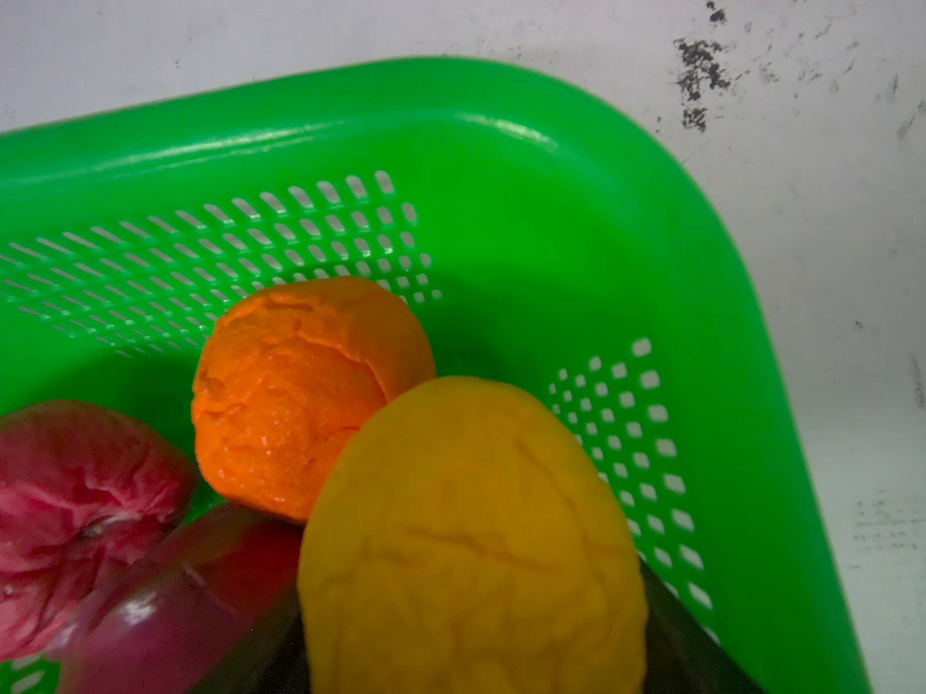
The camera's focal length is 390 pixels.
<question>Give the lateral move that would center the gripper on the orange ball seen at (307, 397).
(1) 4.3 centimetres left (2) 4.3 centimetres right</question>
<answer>1</answer>
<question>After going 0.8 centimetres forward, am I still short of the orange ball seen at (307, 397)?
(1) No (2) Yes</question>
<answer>2</answer>
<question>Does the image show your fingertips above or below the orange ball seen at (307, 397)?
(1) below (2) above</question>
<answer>1</answer>
